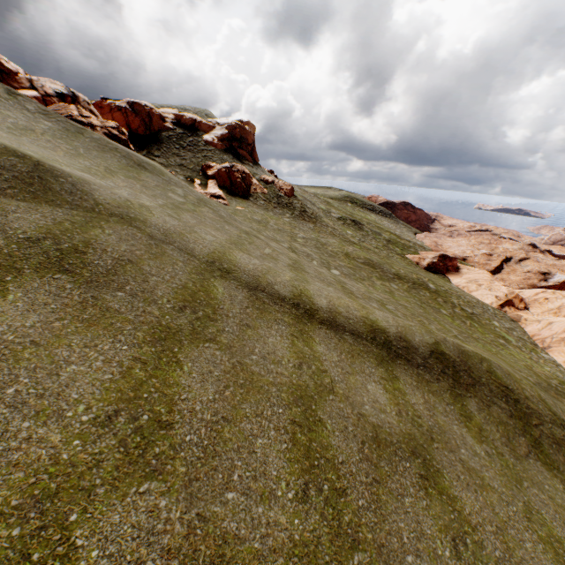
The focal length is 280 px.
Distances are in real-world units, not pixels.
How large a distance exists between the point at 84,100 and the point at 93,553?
34.2 m

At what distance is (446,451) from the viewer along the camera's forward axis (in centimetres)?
756

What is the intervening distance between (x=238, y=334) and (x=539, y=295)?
5024cm

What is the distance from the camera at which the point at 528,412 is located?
38.1 ft

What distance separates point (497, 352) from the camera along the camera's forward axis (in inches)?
842

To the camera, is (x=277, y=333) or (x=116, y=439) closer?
(x=116, y=439)

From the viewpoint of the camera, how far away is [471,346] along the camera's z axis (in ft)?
63.5

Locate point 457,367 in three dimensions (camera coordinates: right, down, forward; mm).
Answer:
(7245, 3522, 11680)

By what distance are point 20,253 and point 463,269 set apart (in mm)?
59465

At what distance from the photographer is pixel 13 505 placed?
2.90 meters

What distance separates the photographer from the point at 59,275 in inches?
228

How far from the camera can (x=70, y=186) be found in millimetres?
8164

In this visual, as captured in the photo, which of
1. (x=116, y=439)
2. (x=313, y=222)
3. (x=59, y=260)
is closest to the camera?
(x=116, y=439)

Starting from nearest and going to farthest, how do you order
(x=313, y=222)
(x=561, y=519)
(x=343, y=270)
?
(x=561, y=519), (x=343, y=270), (x=313, y=222)

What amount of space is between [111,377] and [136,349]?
772 millimetres

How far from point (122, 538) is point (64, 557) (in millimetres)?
520

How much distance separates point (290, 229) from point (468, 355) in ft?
72.3

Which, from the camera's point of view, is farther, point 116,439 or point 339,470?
point 339,470

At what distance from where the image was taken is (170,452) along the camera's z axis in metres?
4.18

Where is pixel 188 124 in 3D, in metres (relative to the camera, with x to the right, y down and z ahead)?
(-12.93, -21.67, 38.84)

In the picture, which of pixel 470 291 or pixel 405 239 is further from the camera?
pixel 405 239

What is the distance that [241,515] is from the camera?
3971 mm

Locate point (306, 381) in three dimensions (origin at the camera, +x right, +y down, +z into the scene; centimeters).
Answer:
(60, 247, 702)
